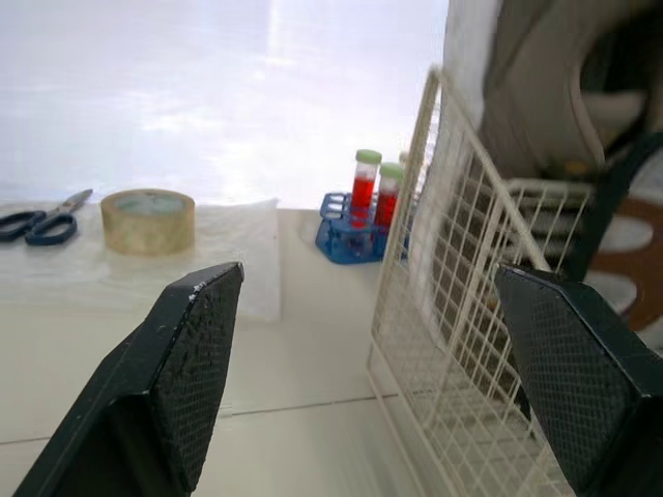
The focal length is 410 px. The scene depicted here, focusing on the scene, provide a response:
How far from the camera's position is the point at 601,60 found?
0.175 meters

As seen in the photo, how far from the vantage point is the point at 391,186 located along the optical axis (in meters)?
0.495

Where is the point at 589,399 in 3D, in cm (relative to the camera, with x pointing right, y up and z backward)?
(4.2, -2.5, -6.5)

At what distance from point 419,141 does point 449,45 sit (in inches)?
2.02

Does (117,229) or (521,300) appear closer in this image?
(521,300)

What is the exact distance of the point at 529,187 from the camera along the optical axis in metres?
0.189

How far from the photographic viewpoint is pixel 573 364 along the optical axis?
0.069 meters

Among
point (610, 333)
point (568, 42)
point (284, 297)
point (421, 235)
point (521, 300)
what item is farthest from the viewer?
point (284, 297)

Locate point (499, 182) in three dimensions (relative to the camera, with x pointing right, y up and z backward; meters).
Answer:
(0.071, 0.027, -0.172)

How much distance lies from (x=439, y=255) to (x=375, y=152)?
1.072 ft

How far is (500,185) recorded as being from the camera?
171 mm

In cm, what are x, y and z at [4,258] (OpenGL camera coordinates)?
(-31.7, -1.2, -38.9)

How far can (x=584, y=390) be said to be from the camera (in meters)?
0.066

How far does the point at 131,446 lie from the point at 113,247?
43.2 centimetres

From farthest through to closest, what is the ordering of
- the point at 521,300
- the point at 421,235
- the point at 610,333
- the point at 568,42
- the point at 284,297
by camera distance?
the point at 284,297 > the point at 421,235 > the point at 568,42 > the point at 521,300 > the point at 610,333

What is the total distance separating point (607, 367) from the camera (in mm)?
61

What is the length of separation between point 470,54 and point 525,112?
40 mm

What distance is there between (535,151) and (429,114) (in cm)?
6.4

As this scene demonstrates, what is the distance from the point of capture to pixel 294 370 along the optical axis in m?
0.317

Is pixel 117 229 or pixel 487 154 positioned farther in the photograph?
pixel 117 229

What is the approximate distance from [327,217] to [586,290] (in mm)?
449

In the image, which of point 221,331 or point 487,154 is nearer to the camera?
point 221,331

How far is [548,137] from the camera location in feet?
0.585
